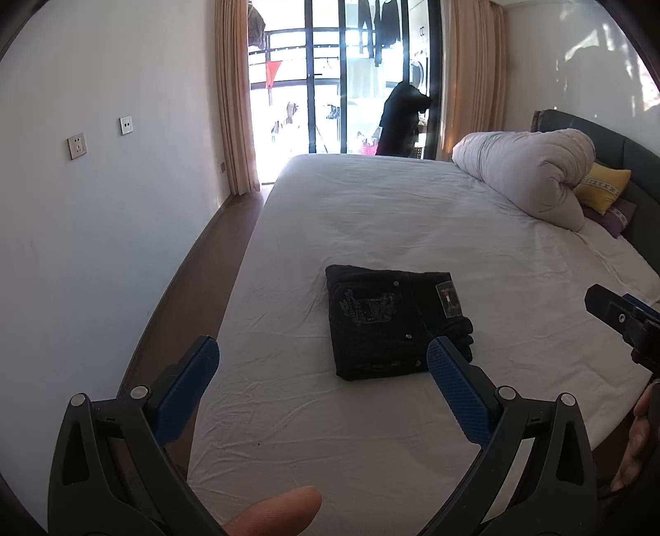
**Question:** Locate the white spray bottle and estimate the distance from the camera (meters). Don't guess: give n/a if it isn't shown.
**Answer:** n/a

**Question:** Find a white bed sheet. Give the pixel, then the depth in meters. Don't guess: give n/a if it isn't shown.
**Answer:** column 371, row 215, 0.863 meters

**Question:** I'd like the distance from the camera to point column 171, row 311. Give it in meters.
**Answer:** 1.604

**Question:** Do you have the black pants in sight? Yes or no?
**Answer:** Yes

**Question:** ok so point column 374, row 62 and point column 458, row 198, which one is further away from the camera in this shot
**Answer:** point column 374, row 62

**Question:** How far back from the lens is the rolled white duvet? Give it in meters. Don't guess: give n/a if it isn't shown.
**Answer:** 0.853

